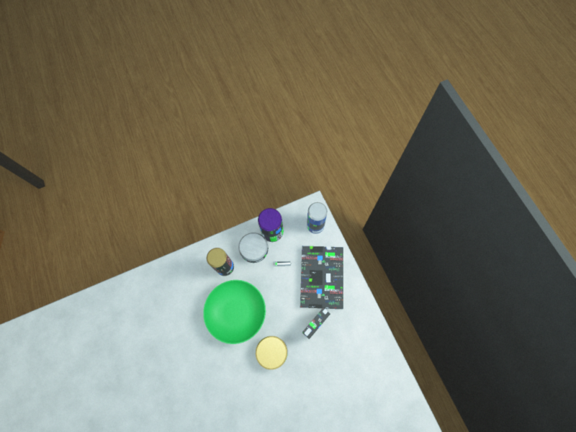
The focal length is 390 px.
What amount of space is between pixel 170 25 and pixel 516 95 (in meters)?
2.193

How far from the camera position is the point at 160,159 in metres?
2.204

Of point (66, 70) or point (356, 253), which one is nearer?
point (356, 253)

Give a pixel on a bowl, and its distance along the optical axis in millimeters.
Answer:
(234, 312), 1085 millimeters

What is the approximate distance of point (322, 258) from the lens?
111.4cm

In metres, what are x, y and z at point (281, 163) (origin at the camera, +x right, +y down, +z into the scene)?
(-0.034, -0.293, 2.175)

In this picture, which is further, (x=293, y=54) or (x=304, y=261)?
(x=293, y=54)

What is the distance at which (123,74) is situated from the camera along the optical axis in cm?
240.4

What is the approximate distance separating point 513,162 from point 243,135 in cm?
152.1

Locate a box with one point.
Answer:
[316,323]

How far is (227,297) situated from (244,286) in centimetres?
6.0

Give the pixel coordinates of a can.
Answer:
[271, 353]

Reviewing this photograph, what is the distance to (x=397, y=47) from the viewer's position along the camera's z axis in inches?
95.12

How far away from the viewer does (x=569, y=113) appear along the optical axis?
2.230 m

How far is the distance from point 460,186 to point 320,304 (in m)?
0.485

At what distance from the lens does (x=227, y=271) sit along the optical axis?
1079 millimetres

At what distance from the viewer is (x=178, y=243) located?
80.31 inches

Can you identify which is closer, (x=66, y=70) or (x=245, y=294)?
(x=245, y=294)

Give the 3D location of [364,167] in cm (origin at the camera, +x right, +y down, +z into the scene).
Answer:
(42.7, -27.1, 215.4)

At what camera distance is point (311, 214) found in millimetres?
1035
